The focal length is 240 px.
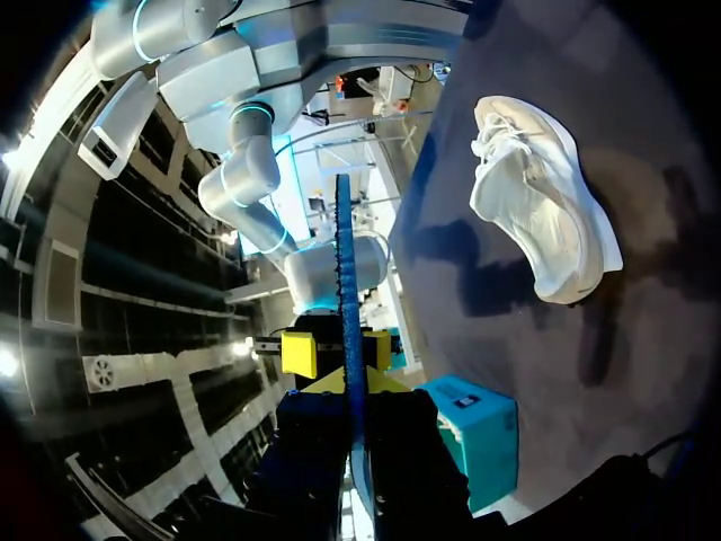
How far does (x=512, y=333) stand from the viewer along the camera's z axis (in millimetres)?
376

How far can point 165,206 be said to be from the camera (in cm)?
427.2

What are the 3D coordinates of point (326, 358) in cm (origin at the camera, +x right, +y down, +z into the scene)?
(-3.0, 7.6, 21.0)

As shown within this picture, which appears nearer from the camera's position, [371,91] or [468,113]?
[468,113]

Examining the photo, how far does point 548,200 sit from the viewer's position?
21.2 centimetres

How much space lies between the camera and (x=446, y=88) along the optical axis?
348 mm

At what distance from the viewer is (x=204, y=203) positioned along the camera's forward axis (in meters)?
0.428

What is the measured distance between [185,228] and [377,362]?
6.794 m

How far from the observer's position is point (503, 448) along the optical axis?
340 millimetres

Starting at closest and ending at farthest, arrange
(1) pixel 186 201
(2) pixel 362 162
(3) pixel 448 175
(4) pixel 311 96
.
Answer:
1. (3) pixel 448 175
2. (4) pixel 311 96
3. (2) pixel 362 162
4. (1) pixel 186 201

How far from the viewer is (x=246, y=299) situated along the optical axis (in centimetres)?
643.1

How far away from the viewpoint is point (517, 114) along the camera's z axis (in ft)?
0.605

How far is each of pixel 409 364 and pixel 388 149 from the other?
8.513ft

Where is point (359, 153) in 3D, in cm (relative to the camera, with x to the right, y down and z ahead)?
(2.2, -177.0, 313.5)

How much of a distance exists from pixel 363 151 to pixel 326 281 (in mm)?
3304

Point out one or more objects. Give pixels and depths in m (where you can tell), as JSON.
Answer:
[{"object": "insole", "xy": [345, 282]}, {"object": "shoe", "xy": [542, 202], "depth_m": 0.220}]

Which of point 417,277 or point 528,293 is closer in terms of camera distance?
point 528,293

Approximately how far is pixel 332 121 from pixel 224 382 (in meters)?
6.514
